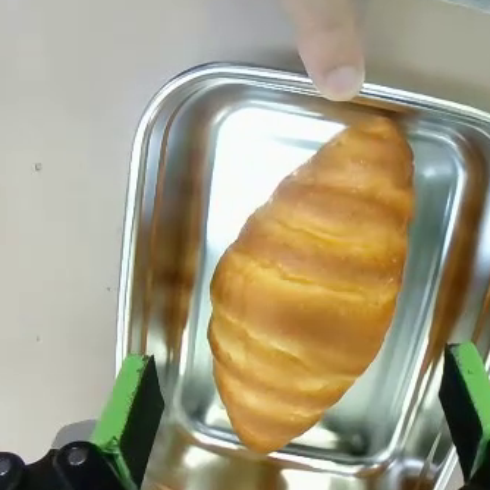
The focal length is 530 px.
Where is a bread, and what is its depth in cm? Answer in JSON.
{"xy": [308, 279], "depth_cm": 16.0}
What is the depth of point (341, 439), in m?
0.237
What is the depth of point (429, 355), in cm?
21.6
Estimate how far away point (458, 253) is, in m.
0.203
